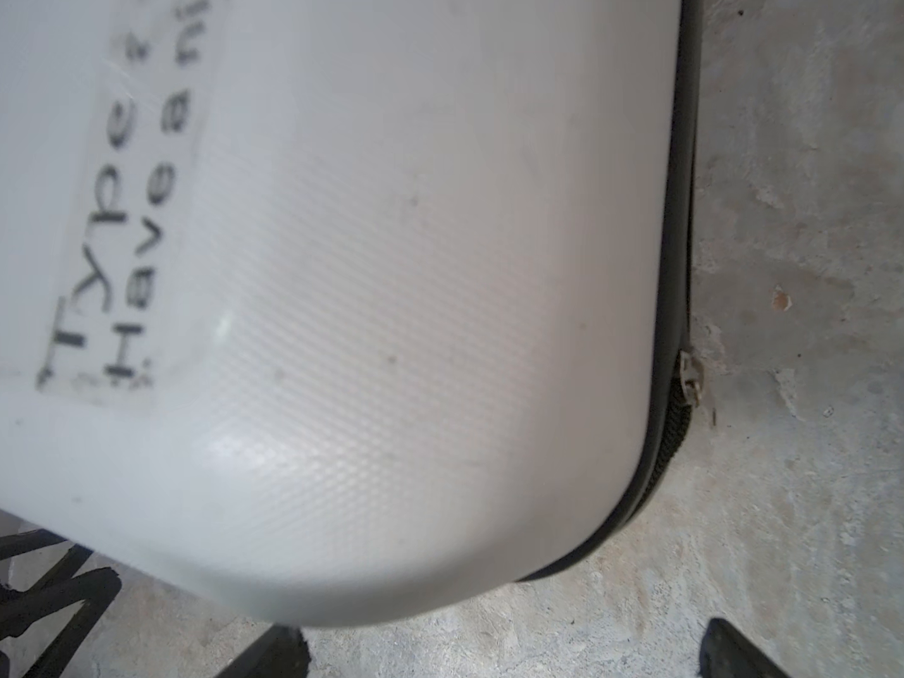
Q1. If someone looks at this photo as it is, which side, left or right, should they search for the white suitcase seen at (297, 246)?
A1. left

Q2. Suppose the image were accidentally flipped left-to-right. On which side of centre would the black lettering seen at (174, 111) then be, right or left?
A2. right

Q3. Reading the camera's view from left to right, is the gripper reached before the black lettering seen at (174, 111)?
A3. no

